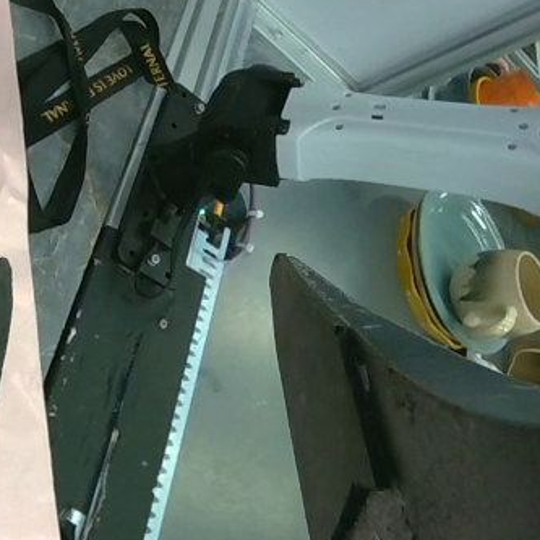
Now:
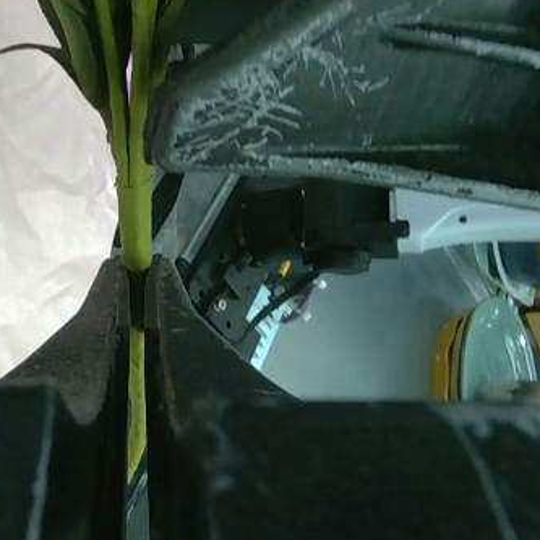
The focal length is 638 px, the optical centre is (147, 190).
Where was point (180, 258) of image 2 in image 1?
[105, 226]
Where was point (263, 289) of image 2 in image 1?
[199, 234]
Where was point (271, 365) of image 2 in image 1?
[225, 301]
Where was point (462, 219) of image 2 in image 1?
[339, 123]
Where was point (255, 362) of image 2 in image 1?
[205, 303]
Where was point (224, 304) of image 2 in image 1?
[157, 257]
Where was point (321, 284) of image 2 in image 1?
[259, 214]
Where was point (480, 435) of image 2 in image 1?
on the gripper
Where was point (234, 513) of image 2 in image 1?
on the gripper
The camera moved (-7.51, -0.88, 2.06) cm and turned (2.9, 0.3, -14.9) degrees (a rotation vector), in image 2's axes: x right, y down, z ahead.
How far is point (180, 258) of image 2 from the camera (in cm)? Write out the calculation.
In image 1: (105, 226)
Lens distortion: small
Corrected for the turn = (105, 226) rotated by (-2.9, -0.3, 14.9) degrees = (89, 246)
Parallax in x = 89 − 180 = -91 px
Pixels from centre = 89 − 147 = -58 px
Depth = (focal length × move right − pixels from centre × move ahead) ÷ parallax = (638 × (-7.51) − (-58) × 2.06) ÷ (-91) = (-4791.38 − (-119.48)) ÷ (-91) = -4671.9 ÷ (-91) = 51.3 cm
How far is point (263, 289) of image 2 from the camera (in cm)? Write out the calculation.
In image 1: (199, 234)
Lens distortion: small
Corrected for the turn = (199, 234) rotated by (-2.9, -0.3, 14.9) degrees = (179, 278)
Parallax in x = 179 − 263 = -84 px
Pixels from centre = 179 − 147 = 32 px
Depth = (focal length × move right − pixels from centre × move ahead) ÷ parallax = (638 × (-7.51) − 32 × 2.06) ÷ (-84) = (-4791.38 − 65.92) ÷ (-84) = -4857.3 ÷ (-84) = 57.8 cm
